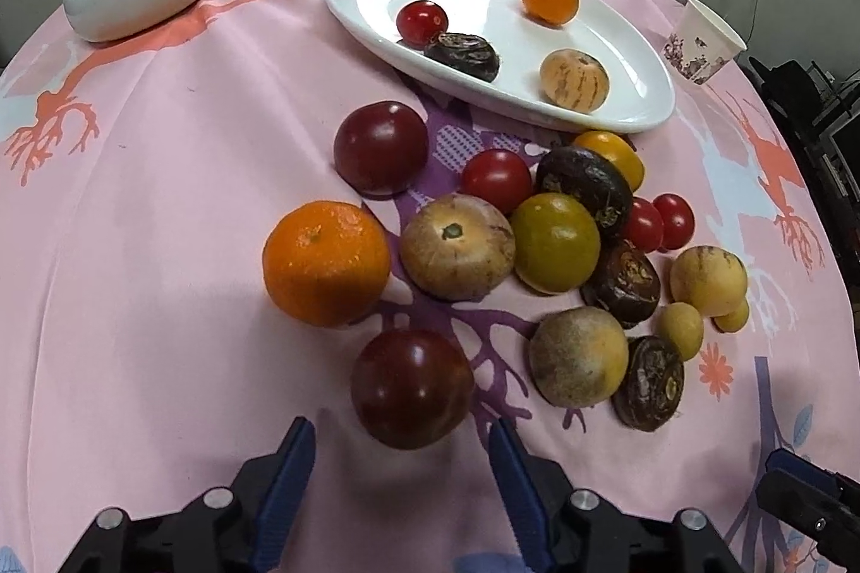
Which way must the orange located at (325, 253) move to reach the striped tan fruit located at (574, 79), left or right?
Right.
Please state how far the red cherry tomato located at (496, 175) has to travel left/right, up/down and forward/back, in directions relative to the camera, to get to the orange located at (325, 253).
6.4 cm left, then 3.9 cm down, then 2.9 cm back.
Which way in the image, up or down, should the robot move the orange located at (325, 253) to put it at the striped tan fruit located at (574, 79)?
Up.
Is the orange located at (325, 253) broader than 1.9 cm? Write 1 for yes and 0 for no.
1
